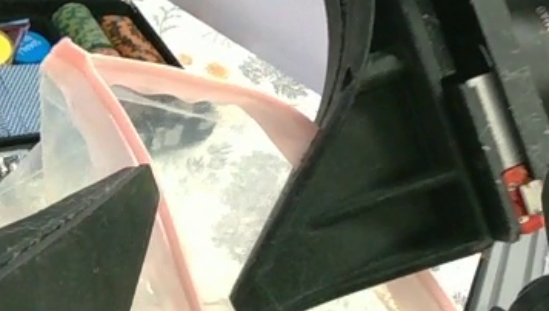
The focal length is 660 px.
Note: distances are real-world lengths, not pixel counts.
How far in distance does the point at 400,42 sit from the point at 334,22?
40mm

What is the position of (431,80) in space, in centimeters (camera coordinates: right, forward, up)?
(4.7, 19.2, 2.2)

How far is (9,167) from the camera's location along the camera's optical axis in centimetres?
53.1

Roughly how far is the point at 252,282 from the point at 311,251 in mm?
19

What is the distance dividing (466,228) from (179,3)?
746 millimetres

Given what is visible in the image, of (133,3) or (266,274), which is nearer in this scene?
(266,274)

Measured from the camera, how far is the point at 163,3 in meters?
0.834

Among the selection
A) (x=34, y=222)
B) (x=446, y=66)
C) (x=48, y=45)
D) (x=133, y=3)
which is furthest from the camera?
(x=133, y=3)

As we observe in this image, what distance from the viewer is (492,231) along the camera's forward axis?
0.641 ft

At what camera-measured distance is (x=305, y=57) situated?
2.765 ft

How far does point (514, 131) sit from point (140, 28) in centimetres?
58.4

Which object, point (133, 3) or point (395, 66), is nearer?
point (395, 66)

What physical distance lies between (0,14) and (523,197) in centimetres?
60.3

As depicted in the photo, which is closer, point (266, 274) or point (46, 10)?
point (266, 274)

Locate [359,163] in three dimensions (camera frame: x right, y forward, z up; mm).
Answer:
(27, 203, -2)

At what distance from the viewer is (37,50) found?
658 millimetres

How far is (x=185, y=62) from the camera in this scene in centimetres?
76.0

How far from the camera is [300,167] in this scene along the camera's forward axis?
0.210m

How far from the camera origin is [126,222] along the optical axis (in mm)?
137

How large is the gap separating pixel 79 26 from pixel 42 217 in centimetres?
58.7

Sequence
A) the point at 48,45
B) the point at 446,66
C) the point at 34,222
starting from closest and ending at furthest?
1. the point at 34,222
2. the point at 446,66
3. the point at 48,45

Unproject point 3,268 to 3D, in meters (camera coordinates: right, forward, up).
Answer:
(-0.036, 0.095, -0.015)

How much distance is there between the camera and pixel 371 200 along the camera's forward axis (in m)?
0.202
